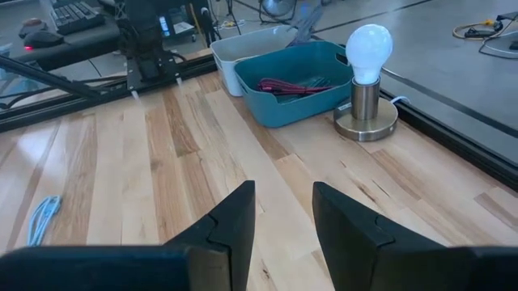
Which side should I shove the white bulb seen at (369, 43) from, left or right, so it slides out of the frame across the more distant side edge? right
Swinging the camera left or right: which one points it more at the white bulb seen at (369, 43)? right
